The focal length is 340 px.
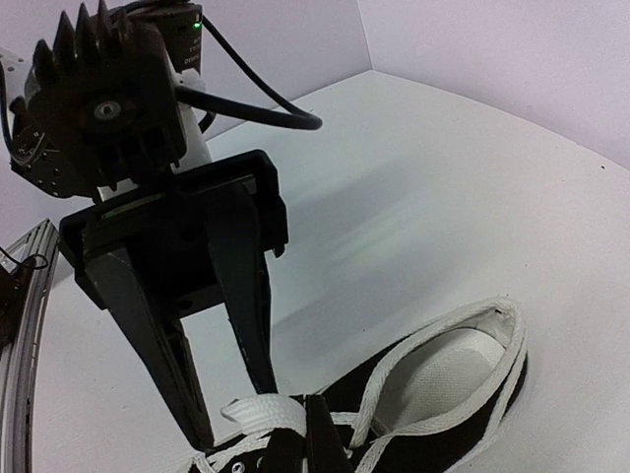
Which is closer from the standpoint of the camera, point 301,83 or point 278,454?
point 278,454

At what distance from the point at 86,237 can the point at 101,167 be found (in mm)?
43

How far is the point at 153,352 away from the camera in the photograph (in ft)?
0.33

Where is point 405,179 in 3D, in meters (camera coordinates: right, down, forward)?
(0.105, -0.062, 0.355)

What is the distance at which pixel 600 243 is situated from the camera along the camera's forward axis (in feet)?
0.72

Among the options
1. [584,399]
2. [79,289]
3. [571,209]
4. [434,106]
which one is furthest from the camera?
[434,106]

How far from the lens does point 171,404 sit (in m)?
0.10

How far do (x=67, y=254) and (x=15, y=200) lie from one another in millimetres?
591

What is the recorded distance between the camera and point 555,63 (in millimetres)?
303

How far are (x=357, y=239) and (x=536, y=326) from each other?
173 millimetres

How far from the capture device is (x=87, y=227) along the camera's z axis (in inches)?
4.69

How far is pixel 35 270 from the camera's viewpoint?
0.44m

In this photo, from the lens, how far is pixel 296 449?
2.57 inches

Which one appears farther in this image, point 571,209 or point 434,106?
point 434,106

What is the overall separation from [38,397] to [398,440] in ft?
1.23

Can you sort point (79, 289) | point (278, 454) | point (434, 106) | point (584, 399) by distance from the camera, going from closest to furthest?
1. point (278, 454)
2. point (584, 399)
3. point (79, 289)
4. point (434, 106)

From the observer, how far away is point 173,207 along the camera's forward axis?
0.12 m

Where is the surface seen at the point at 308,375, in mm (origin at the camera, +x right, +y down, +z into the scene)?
(0, 97, 224)

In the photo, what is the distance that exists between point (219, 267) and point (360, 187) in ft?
0.89

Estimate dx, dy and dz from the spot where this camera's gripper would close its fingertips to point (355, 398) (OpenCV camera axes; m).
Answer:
(0.022, 0.021, 0.048)

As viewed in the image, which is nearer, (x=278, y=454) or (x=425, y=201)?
(x=278, y=454)

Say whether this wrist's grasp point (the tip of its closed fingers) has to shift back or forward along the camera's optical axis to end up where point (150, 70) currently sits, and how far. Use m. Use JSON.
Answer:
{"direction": "back", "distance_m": 0.026}

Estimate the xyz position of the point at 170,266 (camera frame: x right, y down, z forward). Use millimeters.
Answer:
(-56, 12, 131)

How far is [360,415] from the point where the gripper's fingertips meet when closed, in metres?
0.05

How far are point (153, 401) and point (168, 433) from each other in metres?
0.04

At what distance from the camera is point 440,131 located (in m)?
0.41

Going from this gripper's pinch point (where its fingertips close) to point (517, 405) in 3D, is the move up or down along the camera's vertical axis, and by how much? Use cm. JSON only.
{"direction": "down", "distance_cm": 5.2}
